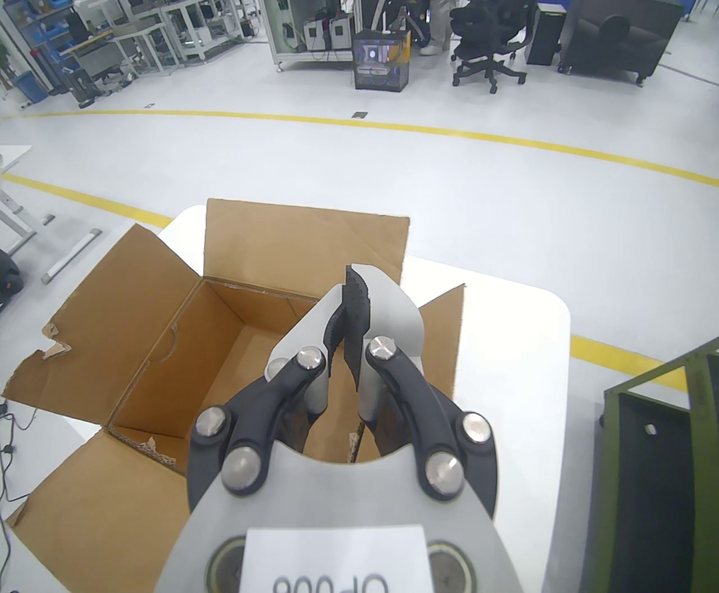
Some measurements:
Distance (the surface at <527, 233>, the surface at <341, 155>) - 1.34 meters.
the surface at <346, 112> depth - 2.34 meters.
greater camera distance (the surface at <110, 106>, the surface at <431, 26>) - The surface at <110, 106>.
camera proximity the surface at <527, 233> vs the surface at <192, 69> - The surface at <527, 233>.
